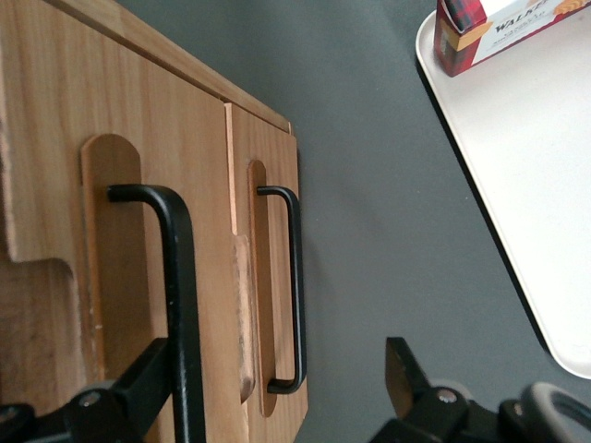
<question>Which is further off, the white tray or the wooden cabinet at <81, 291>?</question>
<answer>the white tray</answer>
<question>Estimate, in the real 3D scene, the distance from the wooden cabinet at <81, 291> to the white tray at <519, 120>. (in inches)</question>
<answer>roughly 14.8 in</answer>
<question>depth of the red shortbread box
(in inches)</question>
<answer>roughly 10.3 in</answer>
